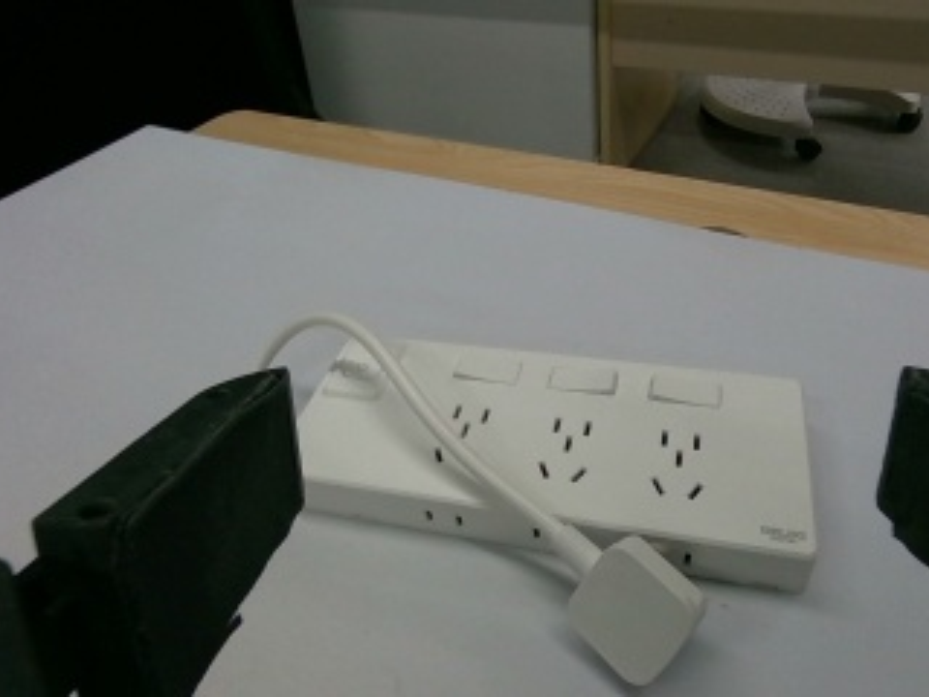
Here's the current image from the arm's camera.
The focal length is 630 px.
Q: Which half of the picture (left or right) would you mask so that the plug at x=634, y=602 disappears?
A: right
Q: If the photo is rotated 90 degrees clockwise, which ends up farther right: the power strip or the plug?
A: the power strip
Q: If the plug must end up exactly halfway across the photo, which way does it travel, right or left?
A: left
